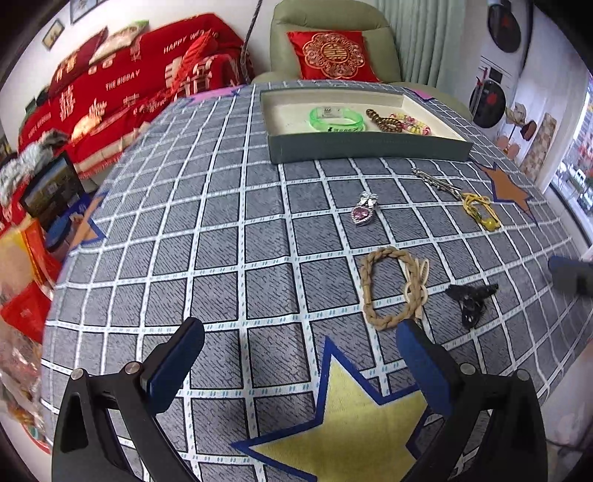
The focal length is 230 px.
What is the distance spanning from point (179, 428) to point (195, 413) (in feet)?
0.06

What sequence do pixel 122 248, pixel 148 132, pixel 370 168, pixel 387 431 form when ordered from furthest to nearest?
pixel 148 132 → pixel 370 168 → pixel 122 248 → pixel 387 431

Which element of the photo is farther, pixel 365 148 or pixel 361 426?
pixel 365 148

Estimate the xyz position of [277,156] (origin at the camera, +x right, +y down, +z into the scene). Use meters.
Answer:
(-0.022, -0.101, 0.223)

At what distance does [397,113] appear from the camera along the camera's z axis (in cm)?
31.2

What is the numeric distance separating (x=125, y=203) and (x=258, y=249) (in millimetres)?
183

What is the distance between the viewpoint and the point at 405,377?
0.11 m

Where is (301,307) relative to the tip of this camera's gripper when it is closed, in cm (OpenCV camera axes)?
(0.2, -0.1, 1.2)

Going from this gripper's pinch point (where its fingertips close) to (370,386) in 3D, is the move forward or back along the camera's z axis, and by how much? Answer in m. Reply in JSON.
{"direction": "back", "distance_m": 0.019}

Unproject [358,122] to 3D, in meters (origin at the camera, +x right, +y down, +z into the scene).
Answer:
(0.079, -0.174, 0.262)

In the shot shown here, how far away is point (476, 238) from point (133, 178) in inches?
16.10

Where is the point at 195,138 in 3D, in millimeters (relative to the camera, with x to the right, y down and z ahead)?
(-155, -172, 286)

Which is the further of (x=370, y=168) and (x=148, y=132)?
(x=148, y=132)

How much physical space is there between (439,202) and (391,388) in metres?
0.18

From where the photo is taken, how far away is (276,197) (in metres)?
0.20

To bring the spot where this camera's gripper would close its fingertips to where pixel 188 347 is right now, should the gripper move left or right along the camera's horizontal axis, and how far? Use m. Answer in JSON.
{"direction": "left", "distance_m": 0.049}

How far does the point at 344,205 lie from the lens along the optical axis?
0.638 feet

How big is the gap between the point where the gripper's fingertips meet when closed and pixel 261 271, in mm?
43

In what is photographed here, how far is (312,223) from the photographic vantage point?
0.18 meters

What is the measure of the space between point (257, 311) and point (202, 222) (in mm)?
97

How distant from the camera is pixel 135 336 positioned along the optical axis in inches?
4.94

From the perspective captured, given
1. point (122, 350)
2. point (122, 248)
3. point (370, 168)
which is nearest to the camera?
point (122, 350)

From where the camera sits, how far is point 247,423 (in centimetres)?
10.0

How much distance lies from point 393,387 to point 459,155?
1.022ft

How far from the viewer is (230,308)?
142mm

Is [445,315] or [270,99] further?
[270,99]

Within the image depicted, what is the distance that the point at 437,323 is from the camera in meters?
0.13
